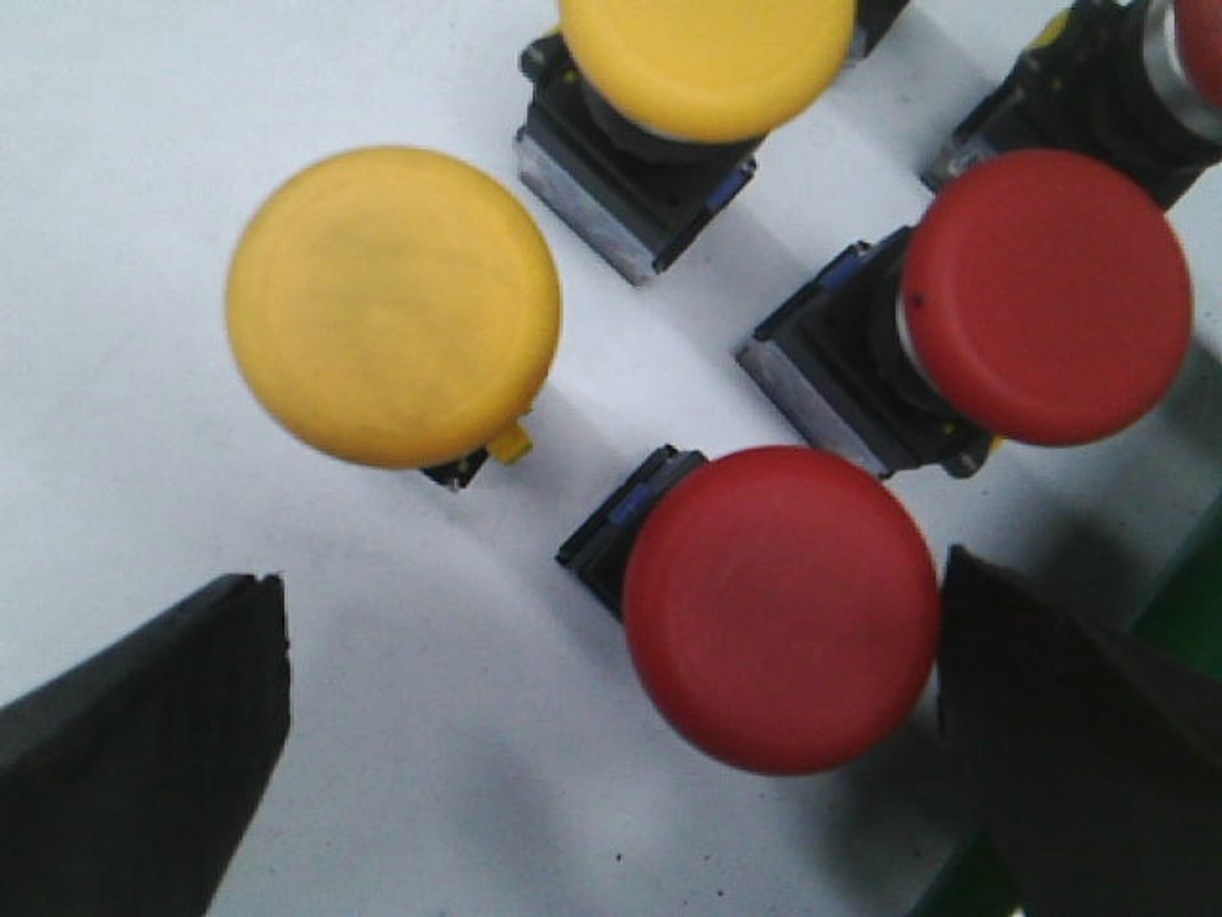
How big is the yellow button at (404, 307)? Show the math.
Physical size ≈ 3.7 cm
Endpoints: (228, 307), (558, 307)
Size in pixels = 558 - 228 = 330 px
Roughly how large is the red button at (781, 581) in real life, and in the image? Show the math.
Physical size ≈ 3.7 cm
Endpoints: (781, 447), (781, 772)
Size in pixels = 772 - 447 = 325 px
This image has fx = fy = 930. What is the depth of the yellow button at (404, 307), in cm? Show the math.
Depth = focal length * physical size / size in pixels = 930 * 3.7 / 330 = 10.4 cm
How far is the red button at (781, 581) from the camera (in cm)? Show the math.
Depth = focal length * physical size / size in pixels = 930 * 3.7 / 325 = 10.6 cm
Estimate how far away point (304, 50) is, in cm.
18.4
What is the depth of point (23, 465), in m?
0.17
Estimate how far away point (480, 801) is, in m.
0.17
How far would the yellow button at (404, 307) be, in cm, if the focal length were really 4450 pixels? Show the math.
Depth = focal length * physical size / size in pixels = 4450 * 3.7 / 330 = 49.9 cm
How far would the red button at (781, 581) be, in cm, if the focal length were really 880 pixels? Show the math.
Depth = focal length * physical size / size in pixels = 880 * 3.7 / 325 = 10.0 cm
